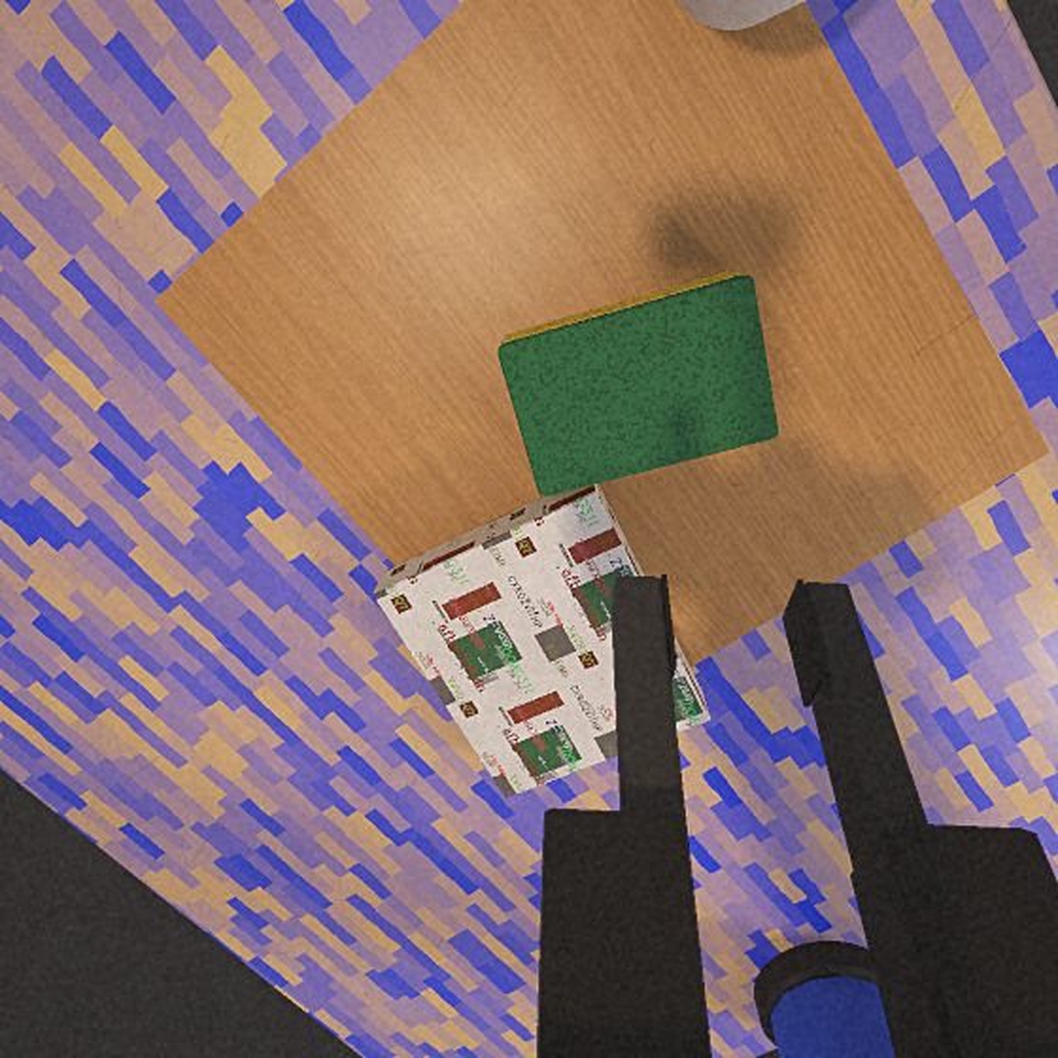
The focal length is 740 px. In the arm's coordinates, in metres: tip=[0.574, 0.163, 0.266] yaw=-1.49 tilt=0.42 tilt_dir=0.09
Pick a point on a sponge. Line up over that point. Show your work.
Sponge: at (641, 382)
Where the gripper would land: (629, 381)
Error right in the picture ≈ 0.005 m
Error up in the picture ≈ 0.000 m
Picture right, in the arm's axes = (cos(yaw), sin(yaw)) = (cos(-1.49), sin(-1.49)) = (0.081, -0.997)
Picture up, in the arm's axes = (-sin(yaw), cos(yaw)) = (0.997, 0.081)
Move = error right * picture right + error up * picture up = 0.005 * (0.081, -0.997) + 0.000 * (0.997, 0.081) = (0.000, -0.005) m
Goal = tip + move = (0.574, 0.163) + (0.000, -0.005) = (0.574, 0.158) m
Length of the move = sqrt(0.000^2 + (-0.005)^2) = 0.005 m
Lined up already (within 0.02 m)? 0.005 < 0.02, so yes
